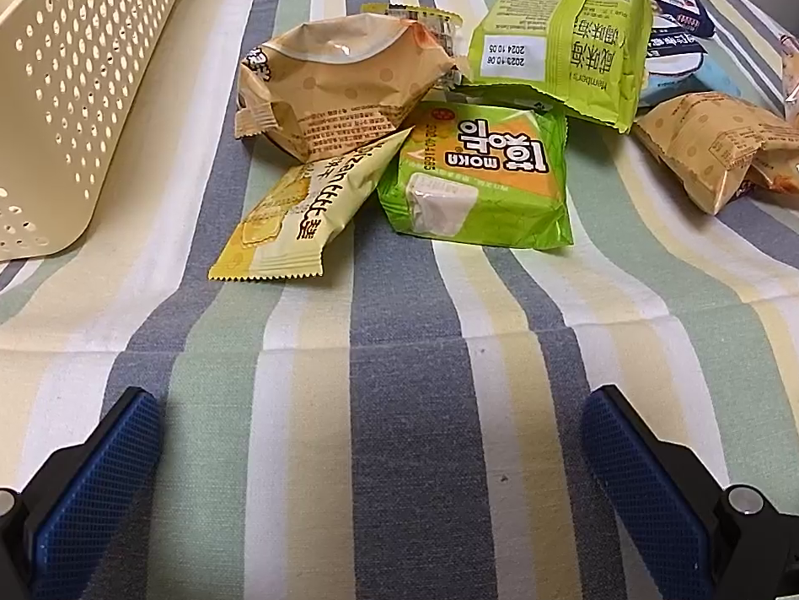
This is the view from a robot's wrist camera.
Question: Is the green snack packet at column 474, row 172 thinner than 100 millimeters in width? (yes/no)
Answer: yes

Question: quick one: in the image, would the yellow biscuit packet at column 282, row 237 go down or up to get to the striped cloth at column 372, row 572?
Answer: down

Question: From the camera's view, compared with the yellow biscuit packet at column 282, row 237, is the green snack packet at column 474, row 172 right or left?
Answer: right

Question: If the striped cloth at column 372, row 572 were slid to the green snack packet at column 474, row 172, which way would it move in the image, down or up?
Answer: up

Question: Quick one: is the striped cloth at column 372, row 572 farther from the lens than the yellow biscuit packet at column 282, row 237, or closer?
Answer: closer

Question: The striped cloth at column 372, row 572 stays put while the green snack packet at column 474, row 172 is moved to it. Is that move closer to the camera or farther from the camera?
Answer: closer

